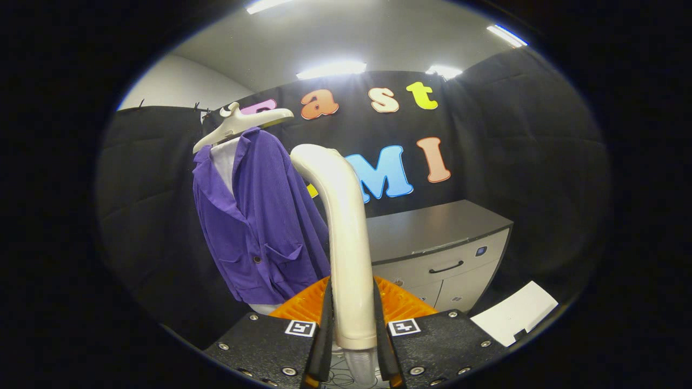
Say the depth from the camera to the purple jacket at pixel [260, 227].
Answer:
Close to 40.1 cm.
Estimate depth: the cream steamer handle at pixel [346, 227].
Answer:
12.7 cm.
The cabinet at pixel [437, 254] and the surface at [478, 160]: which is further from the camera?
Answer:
The more distant is the surface at [478, 160].
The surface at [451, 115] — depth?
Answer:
About 88.3 cm from the camera.
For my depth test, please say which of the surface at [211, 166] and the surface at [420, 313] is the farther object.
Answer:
It would be the surface at [211, 166].
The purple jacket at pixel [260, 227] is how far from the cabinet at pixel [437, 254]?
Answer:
The distance is about 46.4 cm.
